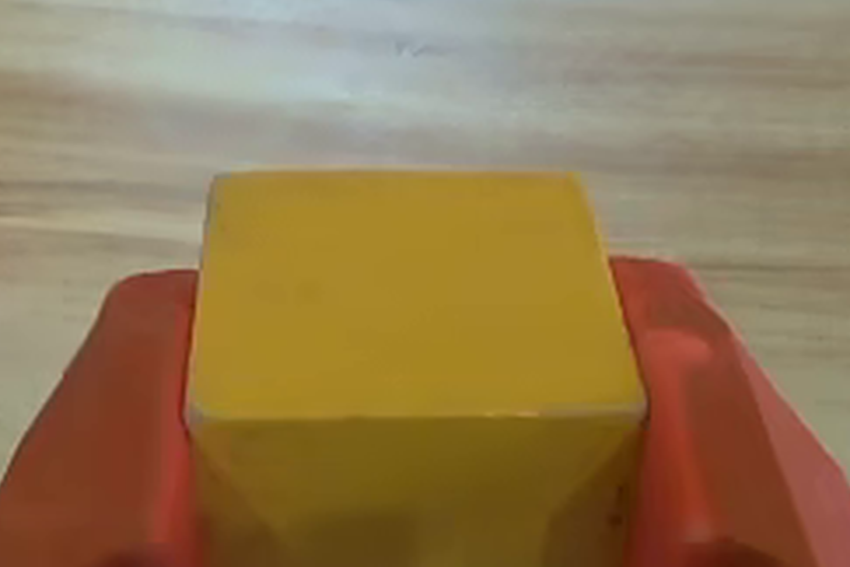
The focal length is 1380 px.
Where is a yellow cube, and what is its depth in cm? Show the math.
Position in the image: (418, 400)
Edge pixels: (187, 413), (641, 413)
Size in pixels = 641 - 187 = 454 px
True size ≈ 3.8 cm
Distance = focal length · true size / size in pixels = 1380 · 3.8 / 454 = 11.6 cm
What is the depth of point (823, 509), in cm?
10.4
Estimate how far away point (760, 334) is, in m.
0.274
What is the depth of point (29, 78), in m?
0.251
